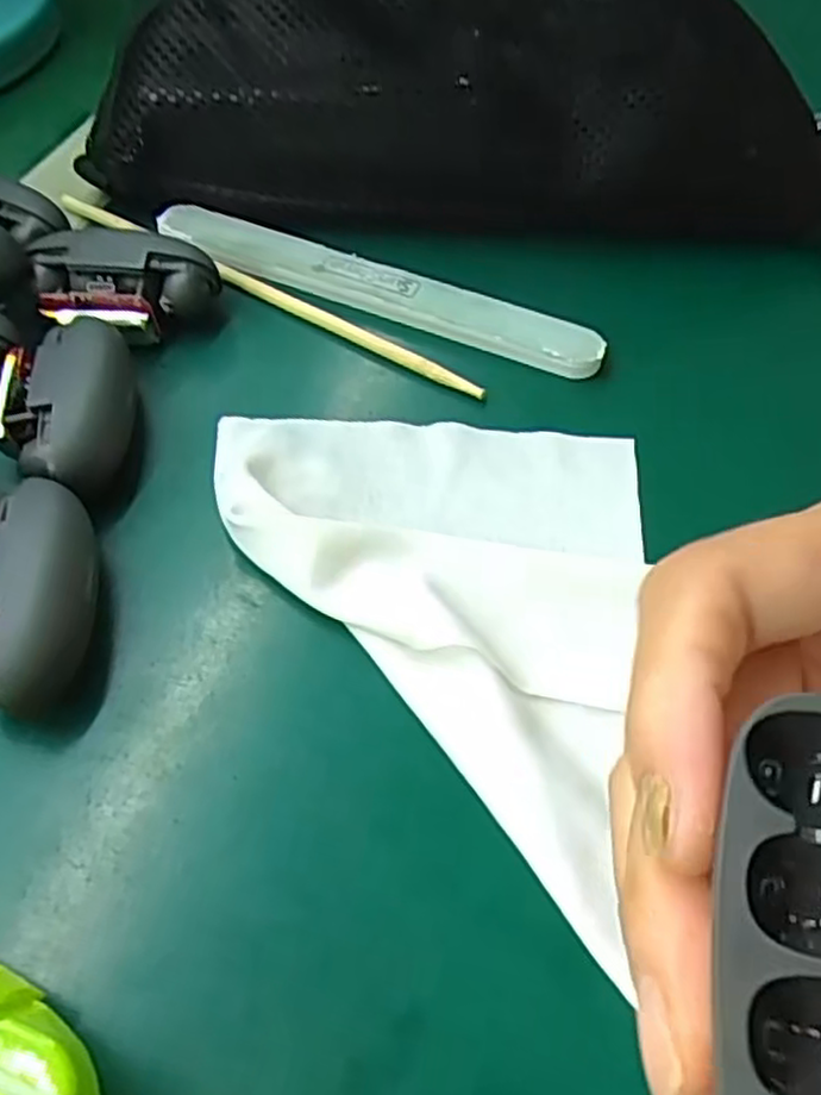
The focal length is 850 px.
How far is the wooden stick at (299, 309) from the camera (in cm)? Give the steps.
Endpoints: (60, 197), (486, 398)
Physical span ≈ 17.1 cm
Apparent span = √((486 - 60)² + (398 - 197)²) = 471 px
Depth = focal length · physical span / apparent span = 850 · 17.1 / 471 = 30.9 cm
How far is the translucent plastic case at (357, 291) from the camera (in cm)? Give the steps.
Endpoints: (158, 215), (601, 362)
Physical span ≈ 16.9 cm
Apparent span = √((601 - 158)² + (362 - 215)²) = 467 px
Depth = focal length · physical span / apparent span = 850 · 16.9 / 467 = 30.8 cm
